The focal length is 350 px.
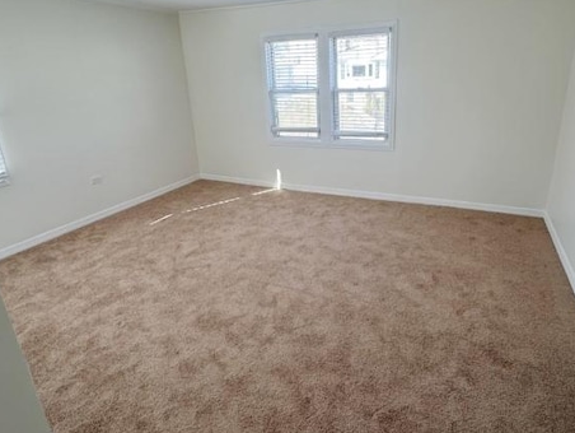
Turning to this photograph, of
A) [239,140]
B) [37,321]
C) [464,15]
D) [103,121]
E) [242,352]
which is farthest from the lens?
[239,140]

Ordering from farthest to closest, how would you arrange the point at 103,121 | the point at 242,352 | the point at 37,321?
the point at 103,121, the point at 37,321, the point at 242,352

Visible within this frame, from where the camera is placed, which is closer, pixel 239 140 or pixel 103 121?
pixel 103 121

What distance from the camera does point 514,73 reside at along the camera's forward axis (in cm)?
306

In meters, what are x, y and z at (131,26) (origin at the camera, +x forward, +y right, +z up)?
(4.10, -1.82, 2.26)

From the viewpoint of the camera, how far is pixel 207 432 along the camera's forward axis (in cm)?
172

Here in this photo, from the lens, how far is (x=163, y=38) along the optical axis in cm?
449

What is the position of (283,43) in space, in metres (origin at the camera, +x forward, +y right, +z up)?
(4.13, -0.04, 2.13)

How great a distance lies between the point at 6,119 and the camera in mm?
3296

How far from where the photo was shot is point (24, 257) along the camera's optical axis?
3.46 m

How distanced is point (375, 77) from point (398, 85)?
11.5 inches

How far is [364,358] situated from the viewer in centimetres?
201

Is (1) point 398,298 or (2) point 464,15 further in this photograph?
(2) point 464,15

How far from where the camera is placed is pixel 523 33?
2.90 meters

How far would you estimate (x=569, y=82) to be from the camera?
285 centimetres

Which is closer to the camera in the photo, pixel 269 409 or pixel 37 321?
pixel 269 409

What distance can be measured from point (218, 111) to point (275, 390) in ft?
13.0

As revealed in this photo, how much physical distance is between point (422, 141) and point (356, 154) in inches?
32.0

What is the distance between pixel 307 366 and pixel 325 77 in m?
3.21

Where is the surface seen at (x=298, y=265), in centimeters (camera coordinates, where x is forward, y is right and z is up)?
(299, 11, -39)

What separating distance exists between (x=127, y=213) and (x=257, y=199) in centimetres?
152

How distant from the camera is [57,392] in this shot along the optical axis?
201 centimetres

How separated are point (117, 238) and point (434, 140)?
136 inches
